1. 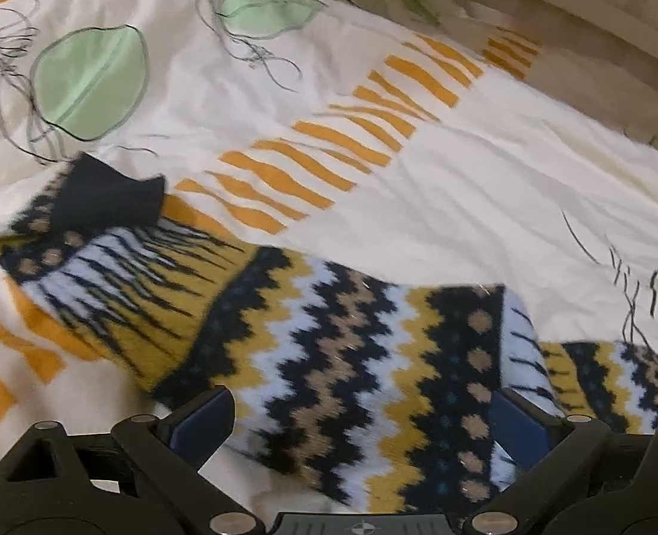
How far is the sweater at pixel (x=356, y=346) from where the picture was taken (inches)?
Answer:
7.8 in
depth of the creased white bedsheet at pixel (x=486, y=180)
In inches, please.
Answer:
14.5 in
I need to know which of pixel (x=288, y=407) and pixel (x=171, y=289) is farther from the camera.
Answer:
Pixel (x=171, y=289)
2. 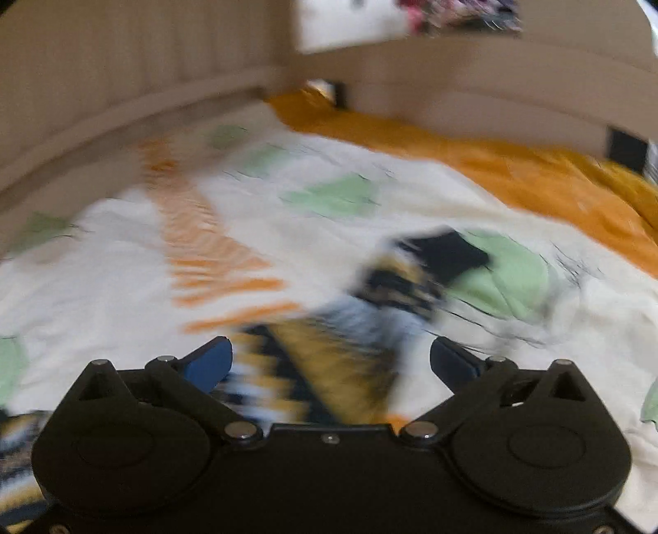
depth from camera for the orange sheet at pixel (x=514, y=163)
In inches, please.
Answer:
14.6 in
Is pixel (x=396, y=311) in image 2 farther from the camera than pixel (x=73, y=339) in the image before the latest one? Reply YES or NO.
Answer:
YES
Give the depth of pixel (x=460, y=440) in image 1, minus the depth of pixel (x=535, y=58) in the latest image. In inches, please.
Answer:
-5.5 in
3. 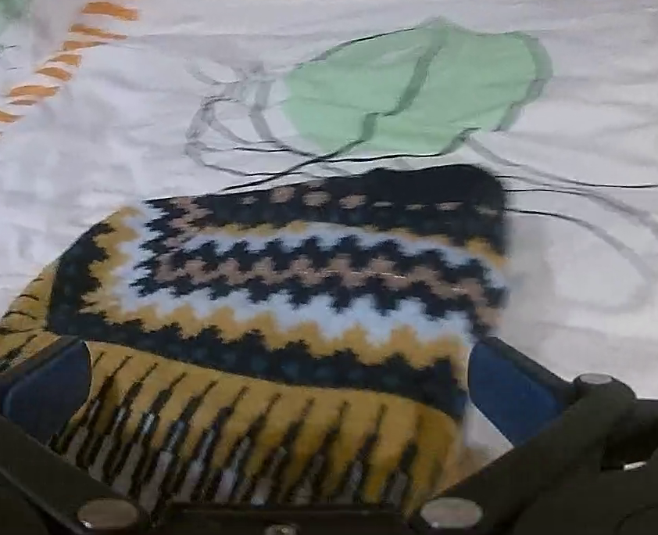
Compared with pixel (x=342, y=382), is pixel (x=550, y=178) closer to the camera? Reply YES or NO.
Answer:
NO
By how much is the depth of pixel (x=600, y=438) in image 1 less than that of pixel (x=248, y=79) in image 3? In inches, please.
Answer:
17.5 in
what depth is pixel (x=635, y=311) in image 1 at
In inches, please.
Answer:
11.2 in
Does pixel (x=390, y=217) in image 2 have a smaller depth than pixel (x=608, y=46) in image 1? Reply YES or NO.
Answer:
YES
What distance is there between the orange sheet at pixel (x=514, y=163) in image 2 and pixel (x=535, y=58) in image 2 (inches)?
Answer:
7.6 in
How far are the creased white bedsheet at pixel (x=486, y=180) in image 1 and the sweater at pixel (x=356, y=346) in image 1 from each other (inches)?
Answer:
9.4 in
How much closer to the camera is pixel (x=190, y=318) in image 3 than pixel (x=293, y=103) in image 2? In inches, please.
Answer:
23.4 in
